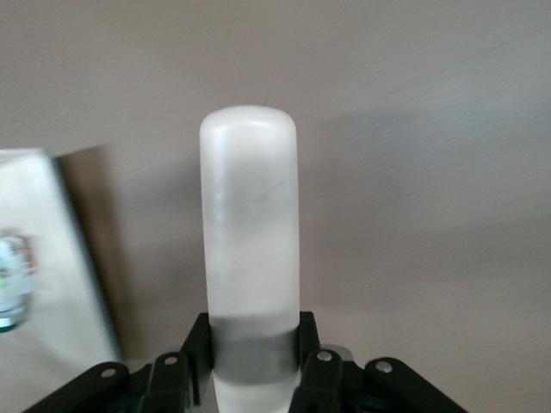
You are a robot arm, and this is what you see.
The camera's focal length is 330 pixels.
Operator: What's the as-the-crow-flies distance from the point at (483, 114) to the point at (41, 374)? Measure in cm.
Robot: 41.7cm
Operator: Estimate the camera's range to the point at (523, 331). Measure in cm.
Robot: 23.9cm
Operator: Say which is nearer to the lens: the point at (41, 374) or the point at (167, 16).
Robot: the point at (167, 16)
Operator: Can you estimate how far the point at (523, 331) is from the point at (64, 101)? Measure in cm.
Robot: 38.7cm
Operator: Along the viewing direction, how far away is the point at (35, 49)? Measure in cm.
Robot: 25.4cm
